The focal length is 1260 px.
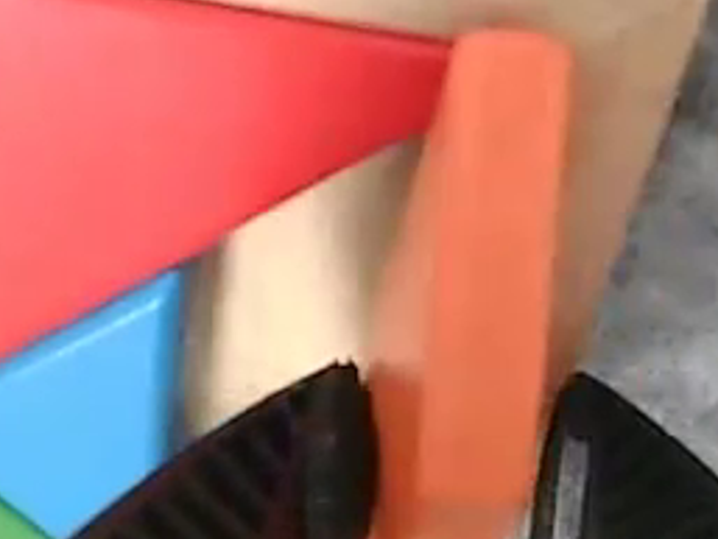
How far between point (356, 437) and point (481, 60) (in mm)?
40

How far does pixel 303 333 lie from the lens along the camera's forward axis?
12.2 centimetres

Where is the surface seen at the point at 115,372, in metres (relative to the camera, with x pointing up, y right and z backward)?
(-0.010, -0.023, -0.122)

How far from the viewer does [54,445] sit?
0.422ft

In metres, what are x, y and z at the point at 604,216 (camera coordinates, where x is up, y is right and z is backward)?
(0.005, 0.022, -0.109)

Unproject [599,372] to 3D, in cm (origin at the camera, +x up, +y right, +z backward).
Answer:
(-1.1, 2.5, -13.0)

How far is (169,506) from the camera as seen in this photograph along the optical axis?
0.346 ft

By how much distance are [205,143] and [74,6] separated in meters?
0.015

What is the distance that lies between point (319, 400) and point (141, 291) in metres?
0.019

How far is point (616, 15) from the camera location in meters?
0.094

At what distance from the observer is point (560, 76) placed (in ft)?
0.299

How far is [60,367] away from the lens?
0.122m

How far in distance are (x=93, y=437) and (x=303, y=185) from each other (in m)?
0.037

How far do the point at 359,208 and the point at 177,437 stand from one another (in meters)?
0.034

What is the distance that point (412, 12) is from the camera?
0.311 ft

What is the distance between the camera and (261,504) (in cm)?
10.7

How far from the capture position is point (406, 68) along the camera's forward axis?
0.098 metres

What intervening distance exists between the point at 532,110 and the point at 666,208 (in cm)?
3.0
